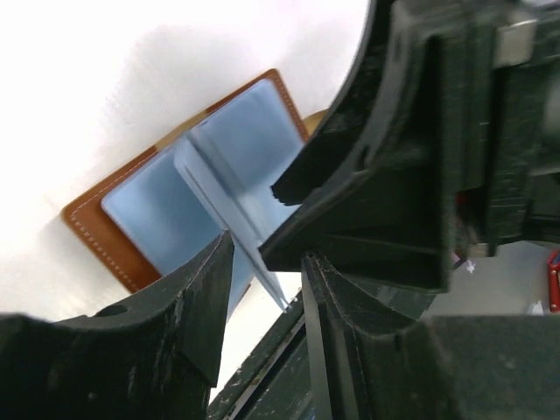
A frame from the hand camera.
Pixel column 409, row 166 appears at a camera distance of 0.102 meters.
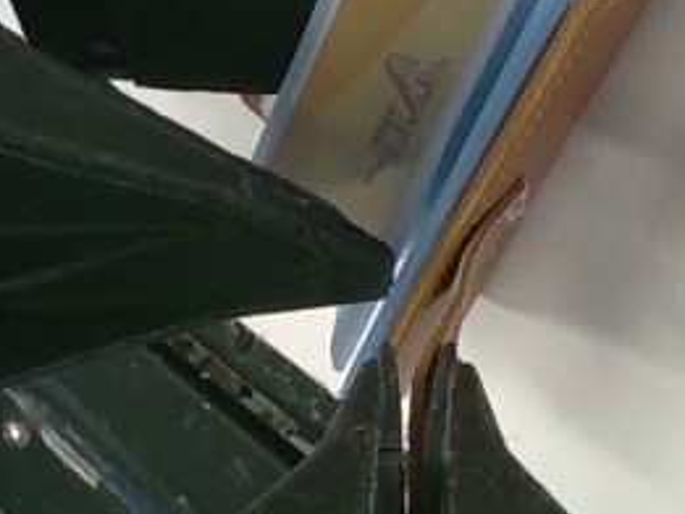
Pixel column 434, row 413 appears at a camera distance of 0.119 meters.
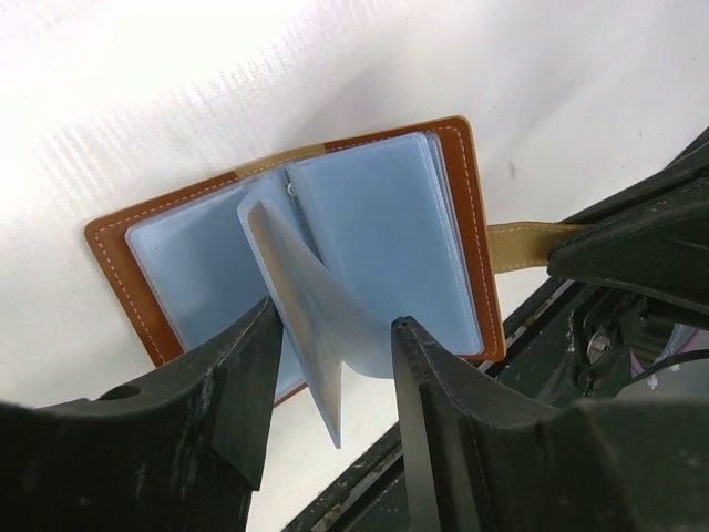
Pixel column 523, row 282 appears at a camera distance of 0.284 meters.
